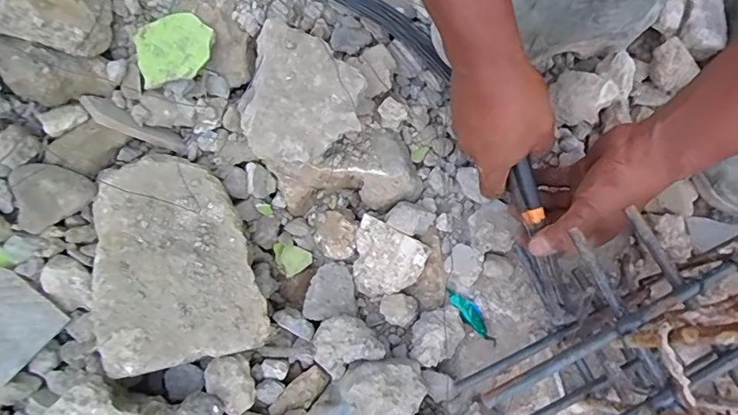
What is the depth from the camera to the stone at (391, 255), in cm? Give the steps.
Edges: (355, 234), (424, 268)
True span across the view ≈ 8.2 cm
Span in pixels = √((424 − 355)² + (268 − 234)²) = 77 px
Focal length ≈ 460 px
Distance from the camera = focal length × true span / span in pixels = 460 × 8.2 / 77 = 49.0 cm
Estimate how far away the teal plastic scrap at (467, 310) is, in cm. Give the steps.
Edges: (450, 289), (486, 338)
True span across the view ≈ 6.4 cm
Span in pixels = √((486 − 450)² + (338 − 289)²) = 61 px
Distance from the camera = focal length × true span / span in pixels = 460 × 6.4 / 61 = 48.3 cm
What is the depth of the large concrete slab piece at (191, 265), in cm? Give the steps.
Edges: (153, 153), (153, 372)
True span across the view ≈ 20.2 cm
Span in pixels = 372 − 153 = 219 px
Distance from the camera = focal length × true span / span in pixels = 460 × 20.2 / 219 = 42.4 cm
